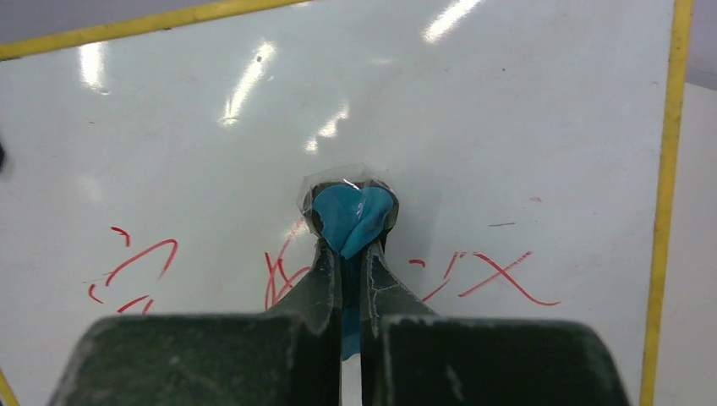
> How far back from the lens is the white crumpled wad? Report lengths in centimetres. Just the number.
not in this picture
> Give a pixel on the small blue wad, and its distance along the optical axis in centimetres.
353,216, 12.4cm
> Measure the straight-line distance from pixel 480,278 to pixel 118,89. Report lengths in centimetres. Just the number.
17.5
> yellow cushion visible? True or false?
false
